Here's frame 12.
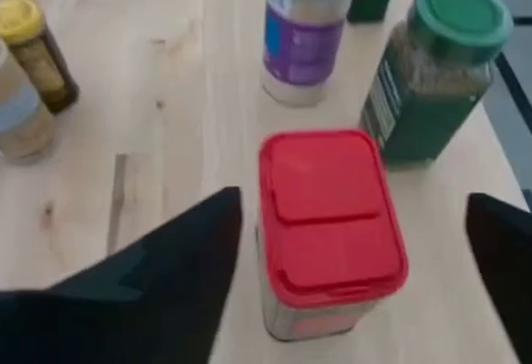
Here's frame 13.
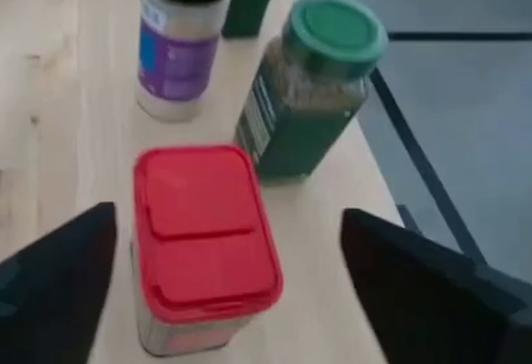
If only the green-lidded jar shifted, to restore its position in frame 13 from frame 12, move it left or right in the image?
left
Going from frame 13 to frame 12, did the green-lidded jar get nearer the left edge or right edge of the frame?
right edge
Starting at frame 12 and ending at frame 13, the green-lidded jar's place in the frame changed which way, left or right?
left
